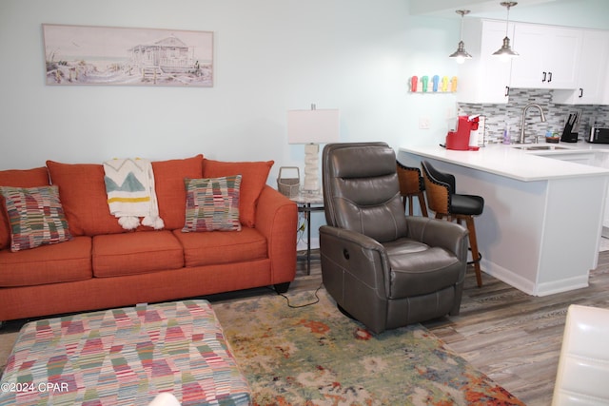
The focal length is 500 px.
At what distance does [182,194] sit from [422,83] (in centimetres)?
253

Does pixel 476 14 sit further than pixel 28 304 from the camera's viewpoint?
Yes

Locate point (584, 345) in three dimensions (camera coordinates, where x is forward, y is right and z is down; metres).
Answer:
(1.46, 0.81, 0.41)

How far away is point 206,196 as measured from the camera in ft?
12.1

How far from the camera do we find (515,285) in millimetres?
3865

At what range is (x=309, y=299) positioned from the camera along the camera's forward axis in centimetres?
361

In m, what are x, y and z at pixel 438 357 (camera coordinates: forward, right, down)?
(2.86, 0.76, 0.87)

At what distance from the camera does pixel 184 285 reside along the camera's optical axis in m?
3.38

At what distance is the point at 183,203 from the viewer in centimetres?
382

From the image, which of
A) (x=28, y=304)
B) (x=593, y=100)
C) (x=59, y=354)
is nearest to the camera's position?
(x=59, y=354)

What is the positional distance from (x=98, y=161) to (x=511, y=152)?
361 cm

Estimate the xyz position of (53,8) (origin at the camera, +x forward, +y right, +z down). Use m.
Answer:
(3.68, -1.83, -1.42)

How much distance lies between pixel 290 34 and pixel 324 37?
1.05 feet

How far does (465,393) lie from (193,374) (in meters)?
1.40

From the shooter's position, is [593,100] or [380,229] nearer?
[380,229]

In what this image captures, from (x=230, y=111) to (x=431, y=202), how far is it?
1816 millimetres

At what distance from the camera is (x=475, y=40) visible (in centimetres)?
473

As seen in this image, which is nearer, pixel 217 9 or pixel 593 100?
pixel 217 9

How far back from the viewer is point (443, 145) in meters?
5.01

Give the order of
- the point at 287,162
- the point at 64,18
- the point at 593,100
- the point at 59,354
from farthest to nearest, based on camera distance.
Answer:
the point at 593,100 → the point at 287,162 → the point at 64,18 → the point at 59,354

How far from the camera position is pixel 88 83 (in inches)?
151

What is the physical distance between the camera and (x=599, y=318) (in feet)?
4.79

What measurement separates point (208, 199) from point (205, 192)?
0.06 m
